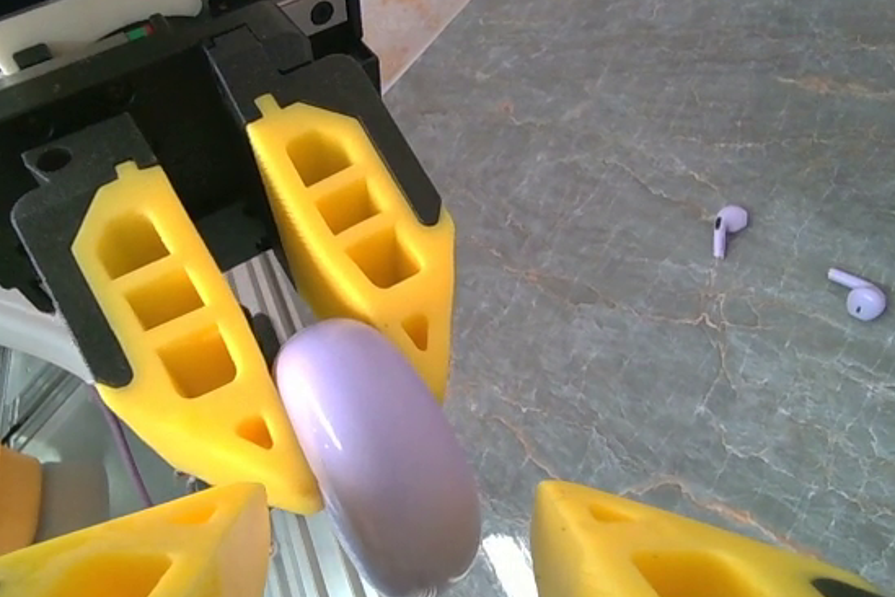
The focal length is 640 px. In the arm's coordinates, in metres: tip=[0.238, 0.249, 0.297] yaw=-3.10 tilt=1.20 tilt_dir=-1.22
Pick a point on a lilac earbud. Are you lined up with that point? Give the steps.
Lilac earbud: at (868, 300)
Spot straight below the gripper: (400, 510)
Gap right in the picture ≈ 0.082 m
Gap up in the picture ≈ 0.144 m
Picture right, in the arm's axes = (cos(yaw), sin(yaw)) = (cos(-3.10), sin(-3.10)) = (-0.999, -0.042)
Picture up, in the arm's axes = (-sin(yaw), cos(yaw)) = (0.042, -0.999)
Move = gap right × picture right + gap up × picture up = 0.082 × (-0.999, -0.042) + 0.144 × (0.042, -0.999) = (-0.076, -0.147) m
Target = tip + move = (0.238, 0.249) + (-0.076, -0.147) = (0.162, 0.102) m
Length of the move = √((-0.076)² + (-0.147)²) = 0.165 m
Lined up (within 0.02 m)? 0.165 ≥ 0.02, so no
